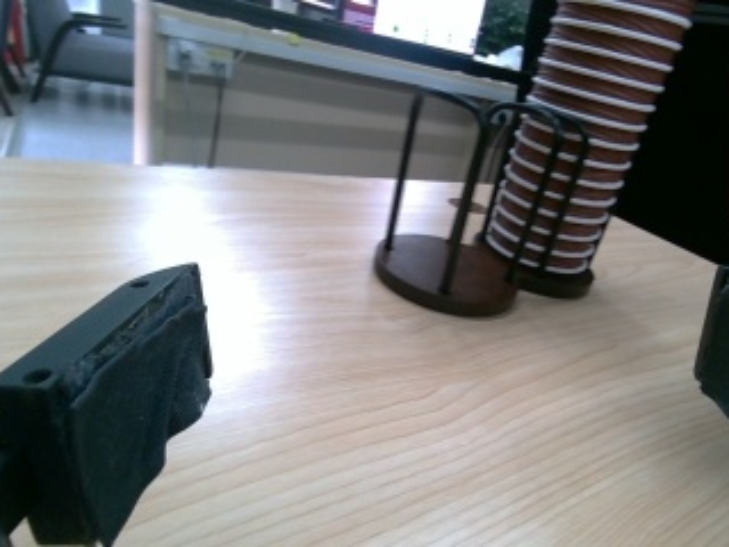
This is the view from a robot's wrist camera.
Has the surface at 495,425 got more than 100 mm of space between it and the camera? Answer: Yes.
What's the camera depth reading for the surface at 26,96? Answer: Estimated at 3040 mm.
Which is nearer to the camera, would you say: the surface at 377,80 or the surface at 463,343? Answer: That's the surface at 463,343.
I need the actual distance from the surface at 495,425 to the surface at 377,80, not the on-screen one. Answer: Roughly 1645 mm in a straight line.
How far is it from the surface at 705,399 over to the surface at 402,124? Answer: About 1674 mm apart.
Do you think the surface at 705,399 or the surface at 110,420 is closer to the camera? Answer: Going with the surface at 110,420.
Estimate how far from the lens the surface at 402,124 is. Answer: Estimated at 1833 mm.
